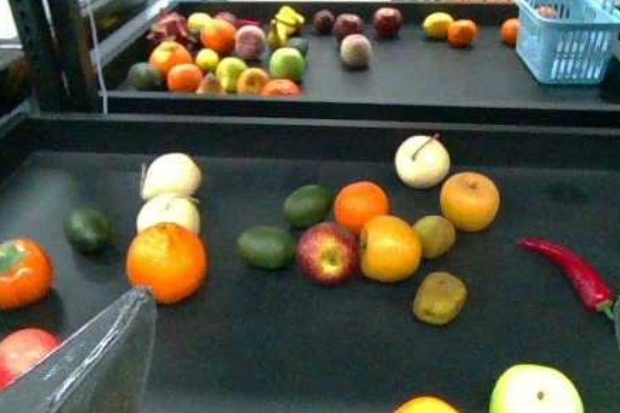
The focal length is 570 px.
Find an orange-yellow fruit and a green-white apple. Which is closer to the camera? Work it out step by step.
Orange-yellow fruit: at (389, 249), depth ≈ 72.7 cm
Green-white apple: at (538, 412), depth ≈ 51.3 cm
Comparison: 51.3 < 72.7
Closer to the camera: green-white apple
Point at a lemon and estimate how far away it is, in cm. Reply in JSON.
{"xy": [437, 26], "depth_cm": 201.4}
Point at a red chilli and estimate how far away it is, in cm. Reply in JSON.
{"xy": [571, 273], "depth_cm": 76.0}
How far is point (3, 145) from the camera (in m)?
0.99
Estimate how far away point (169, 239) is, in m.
0.70
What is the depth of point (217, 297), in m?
0.73
